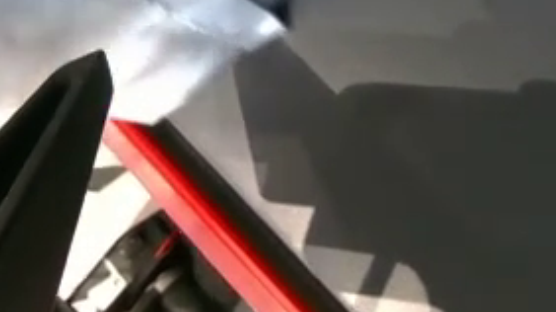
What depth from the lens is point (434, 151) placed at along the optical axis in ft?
0.558

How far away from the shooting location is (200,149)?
0.674 feet

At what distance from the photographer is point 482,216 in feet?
0.552

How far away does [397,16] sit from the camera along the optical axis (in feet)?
0.541

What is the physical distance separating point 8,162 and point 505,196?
0.118m

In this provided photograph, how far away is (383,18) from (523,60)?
0.036 metres

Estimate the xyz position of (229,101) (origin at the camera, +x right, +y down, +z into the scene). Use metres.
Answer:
(-0.015, -0.017, 0.197)

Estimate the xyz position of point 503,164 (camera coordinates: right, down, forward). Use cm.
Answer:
(5.6, 0.2, 16.2)

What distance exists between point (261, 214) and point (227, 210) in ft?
0.047

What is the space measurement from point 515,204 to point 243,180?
8.0 centimetres

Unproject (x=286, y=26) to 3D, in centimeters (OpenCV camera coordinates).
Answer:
(0.2, -3.6, 18.0)

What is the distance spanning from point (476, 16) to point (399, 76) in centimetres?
2.5

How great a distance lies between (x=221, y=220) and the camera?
205mm

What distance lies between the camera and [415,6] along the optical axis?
163 mm

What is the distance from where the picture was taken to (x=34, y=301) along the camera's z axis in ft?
0.317

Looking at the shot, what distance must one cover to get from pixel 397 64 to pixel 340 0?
23mm

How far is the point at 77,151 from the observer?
109 millimetres

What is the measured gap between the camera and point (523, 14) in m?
0.154
